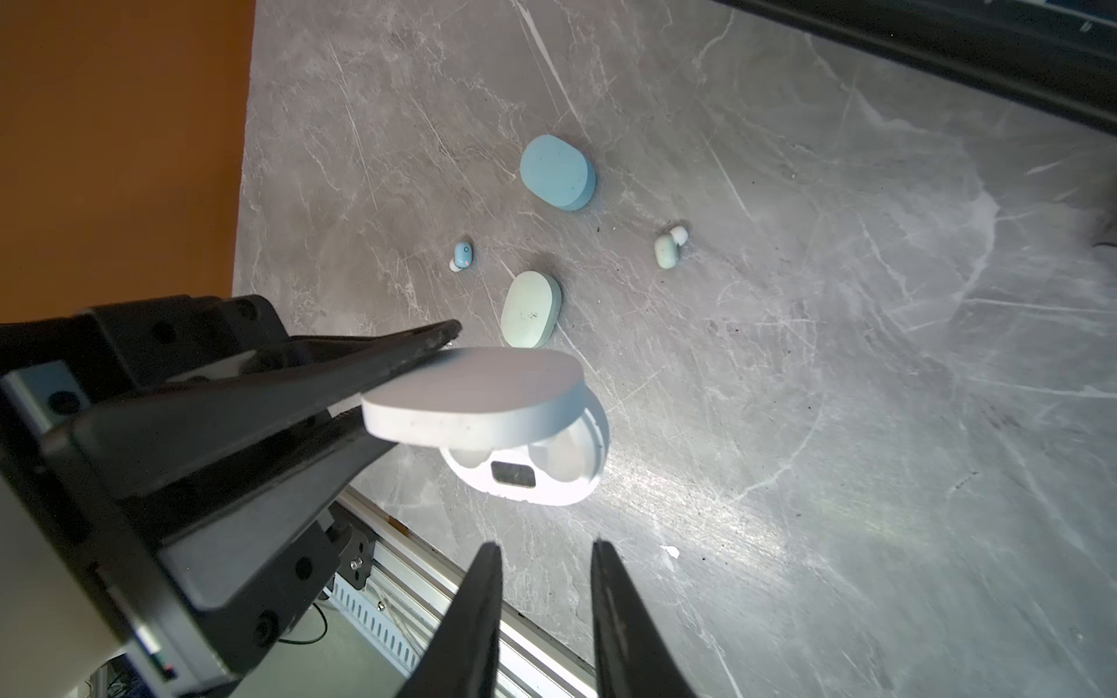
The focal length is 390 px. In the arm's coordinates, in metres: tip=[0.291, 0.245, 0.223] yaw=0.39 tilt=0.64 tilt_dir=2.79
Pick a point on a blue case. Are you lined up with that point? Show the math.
Blue case: at (557, 172)
Spot straight below the gripper: (682, 400)
Error right in the picture: about -0.086 m
Error up in the picture: about 0.154 m
Picture right, in the arm's axes = (cos(yaw), sin(yaw)) = (cos(0.39), sin(0.39)) = (0.925, 0.380)
Picture up, in the arm's axes = (-sin(yaw), cos(yaw)) = (-0.380, 0.925)
Move = error right * picture right + error up * picture up = -0.086 * (0.925, 0.380) + 0.154 * (-0.380, 0.925) = (-0.138, 0.110) m
New position = tip + move = (0.291, 0.245) + (-0.138, 0.110) = (0.153, 0.355) m
Distance to move = sqrt((-0.138)^2 + 0.110^2) = 0.176 m
Lined up (within 0.02 m)? 0.176 >= 0.02, so no
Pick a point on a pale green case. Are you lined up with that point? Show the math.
Pale green case: at (531, 309)
Spot straight below the gripper: (682, 400)
Error right in the picture: about -0.108 m
Error up in the picture: about 0.061 m
Picture right, in the arm's axes = (cos(yaw), sin(yaw)) = (cos(0.39), sin(0.39)) = (0.925, 0.380)
Picture up, in the arm's axes = (-sin(yaw), cos(yaw)) = (-0.380, 0.925)
Move = error right * picture right + error up * picture up = -0.108 * (0.925, 0.380) + 0.061 * (-0.380, 0.925) = (-0.123, 0.015) m
New position = tip + move = (0.291, 0.245) + (-0.123, 0.015) = (0.168, 0.260) m
Distance to move = sqrt((-0.123)^2 + 0.015^2) = 0.124 m
Lined up (within 0.02 m)? 0.124 >= 0.02, so no
